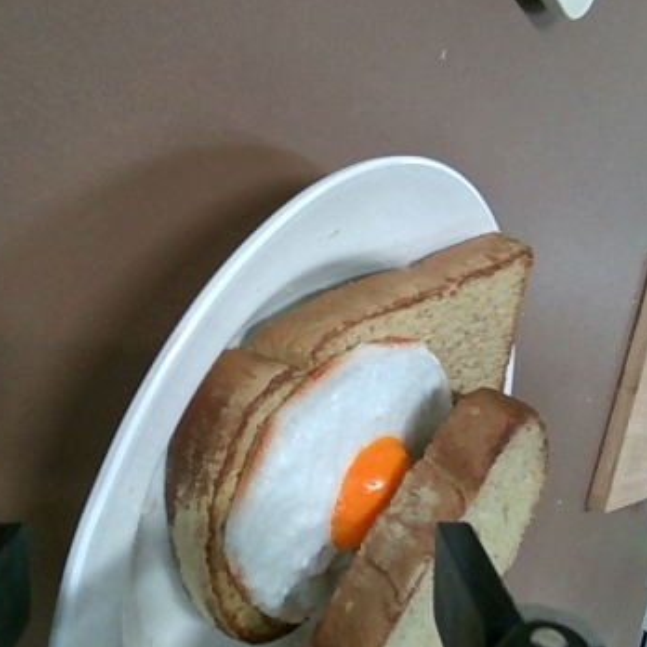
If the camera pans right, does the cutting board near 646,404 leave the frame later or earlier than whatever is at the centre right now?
Later
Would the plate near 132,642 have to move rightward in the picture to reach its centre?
Yes
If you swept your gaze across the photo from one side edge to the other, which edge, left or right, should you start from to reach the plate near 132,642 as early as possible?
Left
